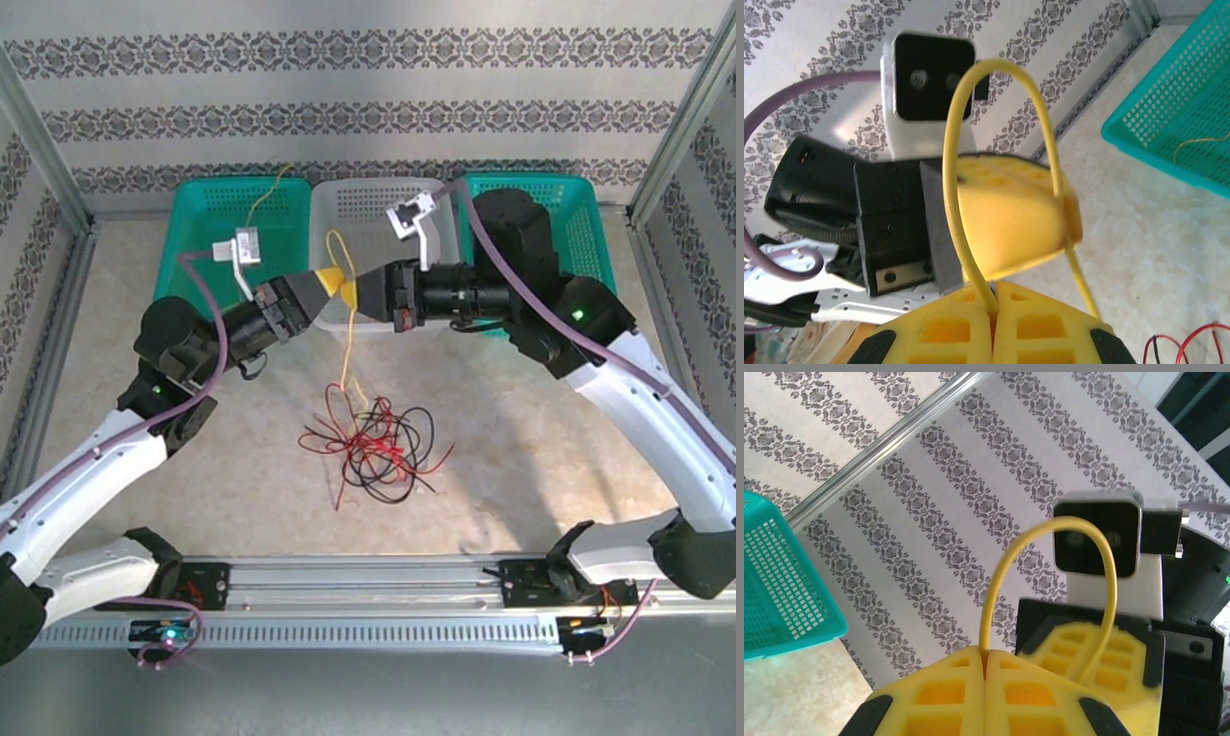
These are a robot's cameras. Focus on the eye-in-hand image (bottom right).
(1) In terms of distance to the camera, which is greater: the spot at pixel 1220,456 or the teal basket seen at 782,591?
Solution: The spot at pixel 1220,456.
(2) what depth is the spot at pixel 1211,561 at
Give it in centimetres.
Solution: 19.7 centimetres.
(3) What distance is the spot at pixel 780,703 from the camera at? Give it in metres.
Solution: 0.479 metres.
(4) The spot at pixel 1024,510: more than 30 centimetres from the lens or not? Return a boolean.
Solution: True
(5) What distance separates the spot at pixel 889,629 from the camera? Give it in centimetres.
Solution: 76.6 centimetres.
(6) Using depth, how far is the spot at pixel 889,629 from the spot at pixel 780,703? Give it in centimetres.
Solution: 30.4 centimetres.
